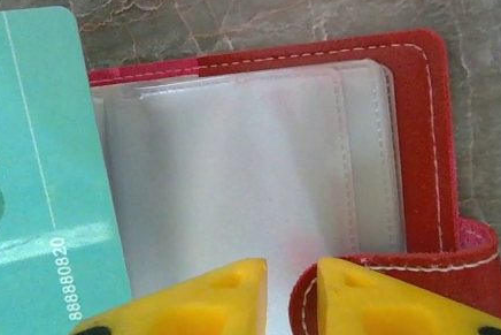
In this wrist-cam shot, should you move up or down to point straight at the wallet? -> up
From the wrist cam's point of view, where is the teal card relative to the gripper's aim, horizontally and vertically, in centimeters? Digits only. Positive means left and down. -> (5.4, -1.0)
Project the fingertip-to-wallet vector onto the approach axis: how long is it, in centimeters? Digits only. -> 1.5
